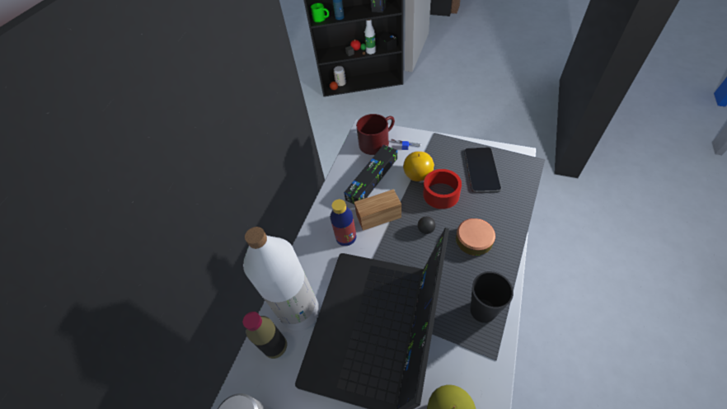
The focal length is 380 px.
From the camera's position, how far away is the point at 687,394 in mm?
1424

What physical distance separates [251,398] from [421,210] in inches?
21.95

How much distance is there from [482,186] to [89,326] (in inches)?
34.39

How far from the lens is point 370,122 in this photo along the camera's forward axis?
1100 millimetres

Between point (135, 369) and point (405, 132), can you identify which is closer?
point (135, 369)

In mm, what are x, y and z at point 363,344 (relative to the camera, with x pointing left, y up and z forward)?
(-2, -280, 758)

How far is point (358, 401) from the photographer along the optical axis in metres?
0.70

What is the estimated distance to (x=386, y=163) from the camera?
1.02 metres

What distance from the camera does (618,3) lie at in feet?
5.19

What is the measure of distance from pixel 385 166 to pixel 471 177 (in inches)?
8.97

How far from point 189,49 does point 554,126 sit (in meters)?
2.21

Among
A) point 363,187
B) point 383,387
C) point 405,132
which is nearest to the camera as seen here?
point 383,387

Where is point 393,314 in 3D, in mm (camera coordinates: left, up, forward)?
(-64, -230, 790)

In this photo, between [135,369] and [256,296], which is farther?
[256,296]

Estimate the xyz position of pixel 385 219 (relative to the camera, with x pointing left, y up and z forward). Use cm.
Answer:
(-5.5, -3.7, 92.9)

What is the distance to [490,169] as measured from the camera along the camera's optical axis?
1005mm

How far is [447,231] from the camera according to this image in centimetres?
69.1

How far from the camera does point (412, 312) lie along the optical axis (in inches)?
31.08

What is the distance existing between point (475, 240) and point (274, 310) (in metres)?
0.46

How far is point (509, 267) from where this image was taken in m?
0.84

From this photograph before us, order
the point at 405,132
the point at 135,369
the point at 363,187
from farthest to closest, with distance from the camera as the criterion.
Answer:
the point at 405,132
the point at 363,187
the point at 135,369

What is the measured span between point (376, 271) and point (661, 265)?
161.3 centimetres
